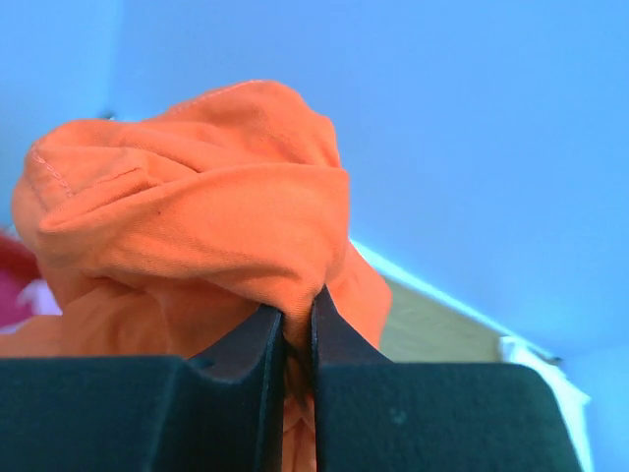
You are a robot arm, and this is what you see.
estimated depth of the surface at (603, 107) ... 498 millimeters.
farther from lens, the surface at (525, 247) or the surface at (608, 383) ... The surface at (608, 383).
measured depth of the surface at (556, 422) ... 33 millimeters.
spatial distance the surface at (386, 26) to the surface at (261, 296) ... 462 millimeters.
